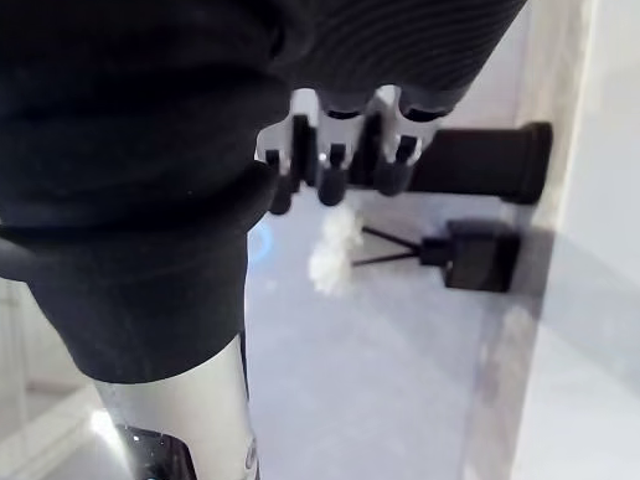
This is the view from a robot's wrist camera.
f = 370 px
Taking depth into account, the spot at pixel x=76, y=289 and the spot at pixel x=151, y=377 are 1.9 cm apart.
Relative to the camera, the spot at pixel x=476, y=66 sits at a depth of 8.7 cm.
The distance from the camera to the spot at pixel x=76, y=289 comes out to 5.2 cm.
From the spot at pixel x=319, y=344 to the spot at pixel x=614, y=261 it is 23.4 cm.
